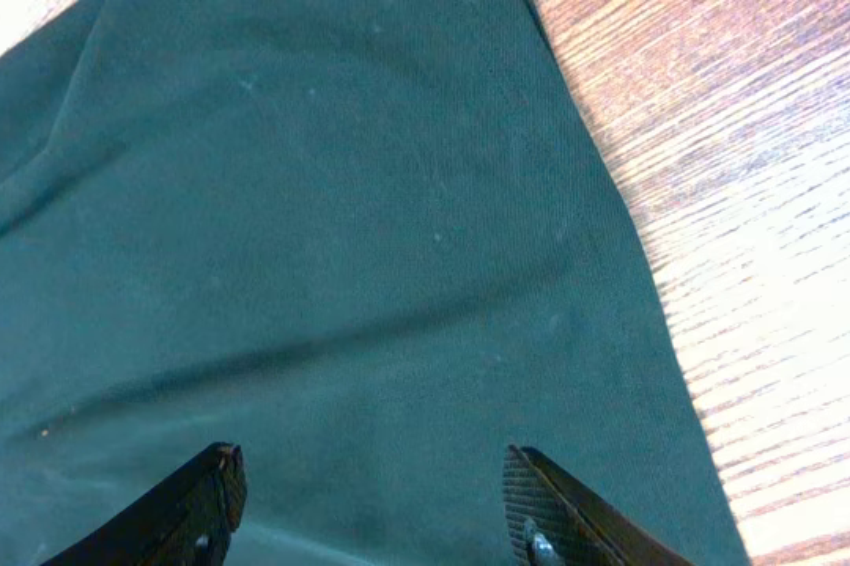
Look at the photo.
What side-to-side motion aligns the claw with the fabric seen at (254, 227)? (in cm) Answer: 5.2 centimeters left.
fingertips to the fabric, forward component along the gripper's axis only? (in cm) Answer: 13.9 centimeters along the approach axis.
